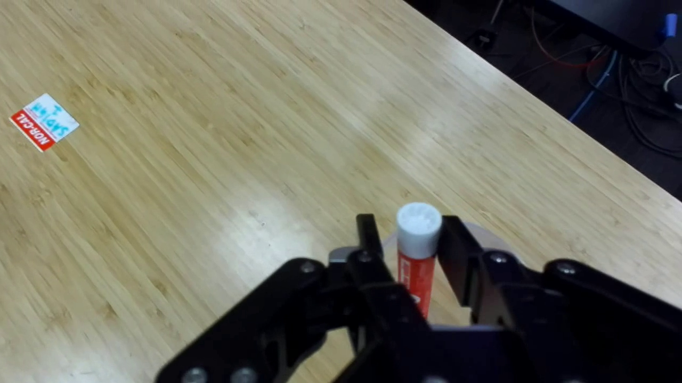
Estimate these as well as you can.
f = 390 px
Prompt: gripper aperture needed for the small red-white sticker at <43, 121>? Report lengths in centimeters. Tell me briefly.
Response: The real width of the small red-white sticker at <43, 121> is roughly 3.7 cm.

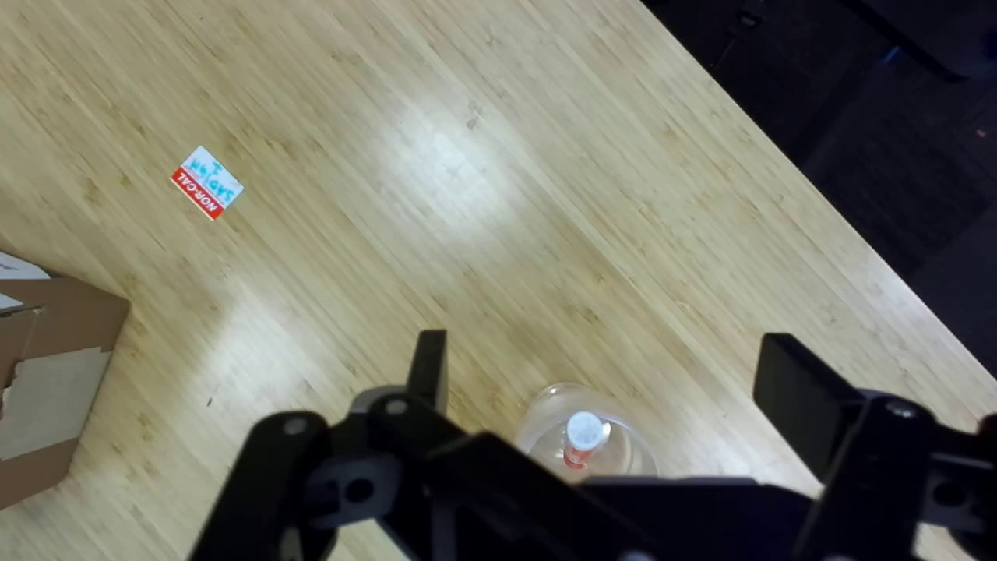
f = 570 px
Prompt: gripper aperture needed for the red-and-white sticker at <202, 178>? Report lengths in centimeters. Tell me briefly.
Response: The real width of the red-and-white sticker at <202, 178> is roughly 5.0 cm.

